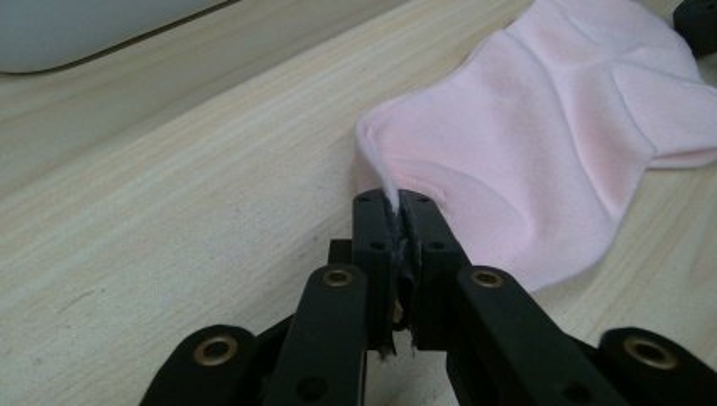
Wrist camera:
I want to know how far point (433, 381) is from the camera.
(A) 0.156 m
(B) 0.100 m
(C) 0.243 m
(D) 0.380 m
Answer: (B) 0.100 m
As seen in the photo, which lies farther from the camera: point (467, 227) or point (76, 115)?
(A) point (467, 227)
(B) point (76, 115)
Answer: (B) point (76, 115)
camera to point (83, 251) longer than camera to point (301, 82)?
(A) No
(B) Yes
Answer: (A) No
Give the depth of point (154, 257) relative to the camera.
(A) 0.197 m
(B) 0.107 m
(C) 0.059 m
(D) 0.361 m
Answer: (B) 0.107 m
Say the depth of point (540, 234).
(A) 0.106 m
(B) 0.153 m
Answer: (A) 0.106 m
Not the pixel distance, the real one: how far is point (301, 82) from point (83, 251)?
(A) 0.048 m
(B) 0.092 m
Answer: (B) 0.092 m
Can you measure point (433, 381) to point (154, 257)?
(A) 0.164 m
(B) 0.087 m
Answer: (B) 0.087 m
